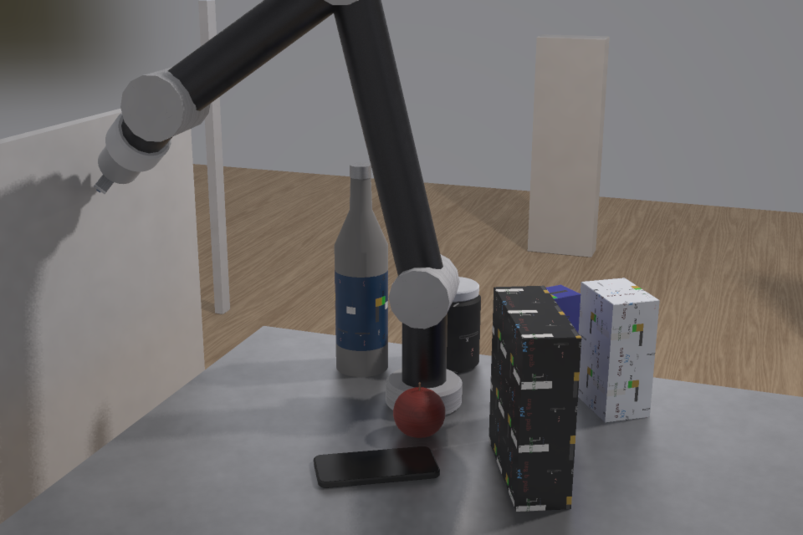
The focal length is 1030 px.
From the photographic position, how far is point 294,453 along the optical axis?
1257mm

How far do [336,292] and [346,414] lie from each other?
188 millimetres

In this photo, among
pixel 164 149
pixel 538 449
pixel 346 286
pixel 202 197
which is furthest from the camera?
pixel 202 197

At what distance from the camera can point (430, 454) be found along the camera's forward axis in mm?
1239

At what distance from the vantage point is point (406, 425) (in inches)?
50.06

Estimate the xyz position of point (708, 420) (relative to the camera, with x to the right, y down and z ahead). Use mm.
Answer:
(400, 200, 1347)

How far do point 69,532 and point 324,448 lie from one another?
1.043 ft

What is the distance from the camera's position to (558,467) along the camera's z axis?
44.02 inches

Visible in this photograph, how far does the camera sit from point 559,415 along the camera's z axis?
1099mm

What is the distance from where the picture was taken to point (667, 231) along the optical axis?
202.07 inches

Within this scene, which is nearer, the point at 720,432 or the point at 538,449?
the point at 538,449

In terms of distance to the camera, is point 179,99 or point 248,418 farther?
point 248,418

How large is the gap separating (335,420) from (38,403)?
0.383 metres

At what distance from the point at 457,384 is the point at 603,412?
0.631 ft

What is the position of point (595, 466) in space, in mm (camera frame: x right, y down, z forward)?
(231, 237, 1230)

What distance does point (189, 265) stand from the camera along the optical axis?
166.4cm

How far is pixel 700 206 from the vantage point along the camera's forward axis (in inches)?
221.92
